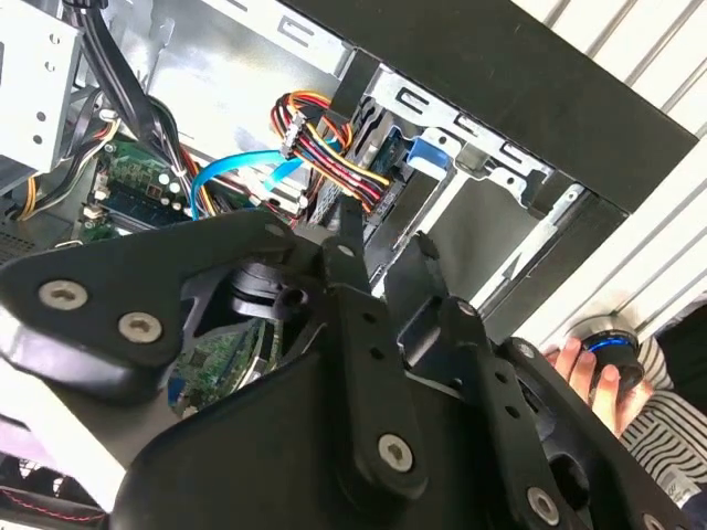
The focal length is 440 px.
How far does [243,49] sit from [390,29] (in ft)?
0.643

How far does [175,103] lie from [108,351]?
306mm

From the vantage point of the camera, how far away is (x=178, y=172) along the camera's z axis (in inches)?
10.57

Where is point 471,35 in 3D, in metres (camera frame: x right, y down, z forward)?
(0.039, -0.074, 0.142)

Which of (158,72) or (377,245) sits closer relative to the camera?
(377,245)

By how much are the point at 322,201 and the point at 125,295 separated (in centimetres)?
19.0

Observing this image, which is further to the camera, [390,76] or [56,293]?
[390,76]

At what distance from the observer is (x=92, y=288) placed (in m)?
0.069

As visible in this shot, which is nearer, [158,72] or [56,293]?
[56,293]

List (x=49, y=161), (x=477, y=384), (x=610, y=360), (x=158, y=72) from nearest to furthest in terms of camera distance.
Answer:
(x=477, y=384), (x=49, y=161), (x=158, y=72), (x=610, y=360)

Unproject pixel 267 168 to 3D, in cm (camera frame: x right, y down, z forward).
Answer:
(-5.7, -6.5, 30.2)

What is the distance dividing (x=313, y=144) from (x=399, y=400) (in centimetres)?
13.6

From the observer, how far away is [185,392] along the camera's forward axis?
45.7 cm

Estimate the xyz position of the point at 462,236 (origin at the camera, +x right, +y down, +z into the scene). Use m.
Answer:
(0.074, -0.018, 0.294)

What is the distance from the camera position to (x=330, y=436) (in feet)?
0.227

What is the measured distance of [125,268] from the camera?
0.250 feet

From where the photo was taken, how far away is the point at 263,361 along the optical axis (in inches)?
13.68

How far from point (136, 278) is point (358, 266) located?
55mm

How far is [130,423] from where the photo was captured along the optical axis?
0.063 meters

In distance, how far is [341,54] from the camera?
150 millimetres

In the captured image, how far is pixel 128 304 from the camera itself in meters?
0.070

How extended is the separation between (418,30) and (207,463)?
0.138 meters

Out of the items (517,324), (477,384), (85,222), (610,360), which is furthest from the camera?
(610,360)
